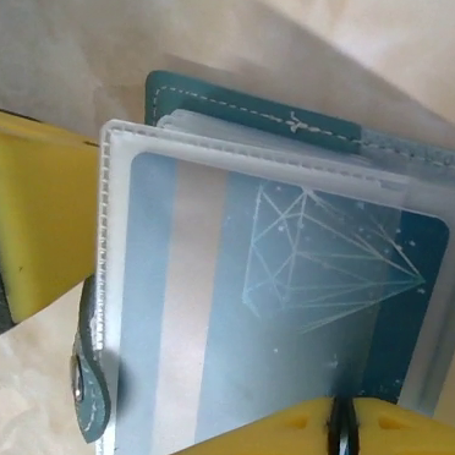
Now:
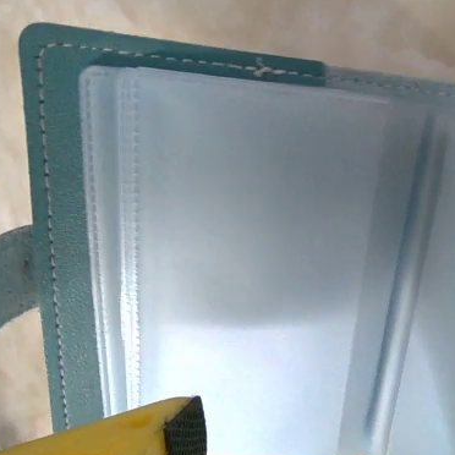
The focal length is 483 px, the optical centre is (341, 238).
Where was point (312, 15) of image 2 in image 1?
[284, 29]
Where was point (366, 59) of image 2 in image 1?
[356, 99]
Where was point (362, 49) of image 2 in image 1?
[352, 85]
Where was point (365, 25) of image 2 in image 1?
[356, 54]
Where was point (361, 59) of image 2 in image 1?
[349, 98]
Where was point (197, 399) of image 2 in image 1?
on the gripper
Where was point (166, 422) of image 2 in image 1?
on the gripper
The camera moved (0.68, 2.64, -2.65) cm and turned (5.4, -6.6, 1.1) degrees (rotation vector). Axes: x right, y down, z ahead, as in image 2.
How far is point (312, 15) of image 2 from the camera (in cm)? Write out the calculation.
In image 1: (284, 29)
Lens distortion: small
Corrected for the turn = (284, 29) rotated by (-5.4, 6.6, -1.1) degrees = (338, 83)
Shift in y = 83 - 15 = 68 px
Pixels from centre = 83 - 238 = -155 px
Depth = (focal length * move down - pixels from centre * move ahead) / shift = (483 * 2.64 - (-155) * (-2.65)) / 68 = (1275.12 - 410.75) / 68 = 864.37 / 68 = 12.7 cm
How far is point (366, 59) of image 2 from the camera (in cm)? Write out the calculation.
In image 1: (356, 99)
Lens distortion: small
Corrected for the turn = (356, 99) rotated by (-5.4, 6.6, -1.1) degrees = (409, 145)
Shift in y = 145 - 59 = 86 px
Pixels from centre = 145 - 238 = -93 px
Depth = (focal length * move down - pixels from centre * move ahead) / shift = (483 * 2.64 - (-93) * (-2.65)) / 86 = (1275.12 - 246.45) / 86 = 1028.67 / 86 = 12.0 cm
